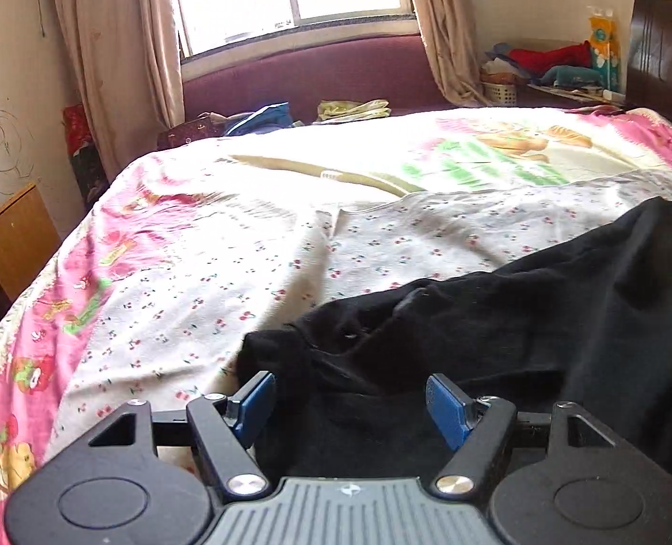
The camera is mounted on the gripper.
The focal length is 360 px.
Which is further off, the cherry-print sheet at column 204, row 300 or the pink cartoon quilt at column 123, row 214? The pink cartoon quilt is farther.
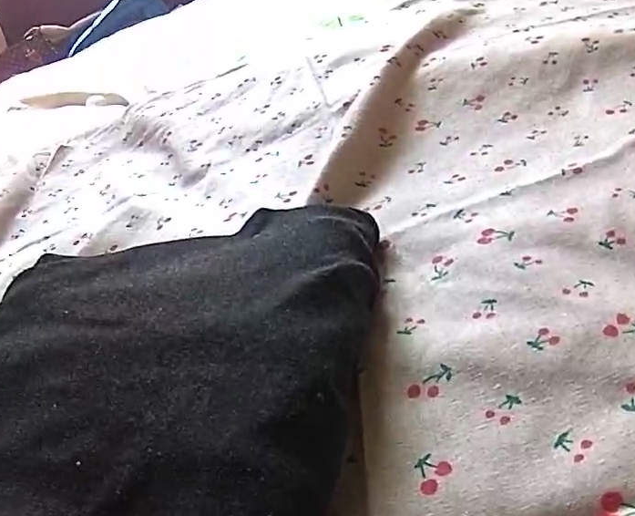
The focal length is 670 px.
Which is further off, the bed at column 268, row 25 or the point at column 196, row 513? The bed at column 268, row 25 is farther.
